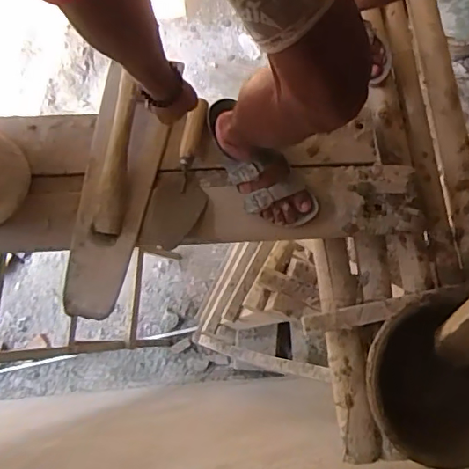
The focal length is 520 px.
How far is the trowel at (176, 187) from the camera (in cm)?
92.3
